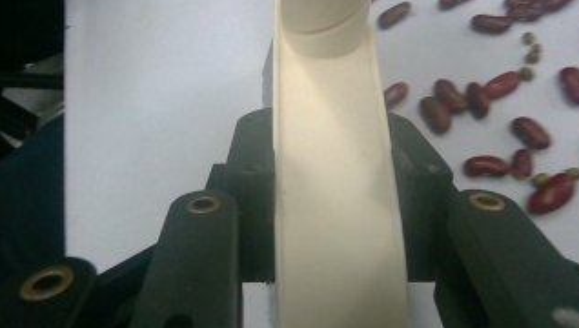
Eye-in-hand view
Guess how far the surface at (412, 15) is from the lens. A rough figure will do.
Roughly 19 cm from the viewpoint.
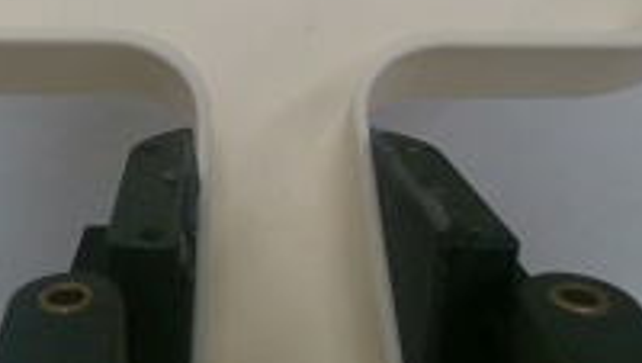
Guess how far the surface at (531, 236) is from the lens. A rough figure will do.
Roughly 20 cm from the viewpoint.
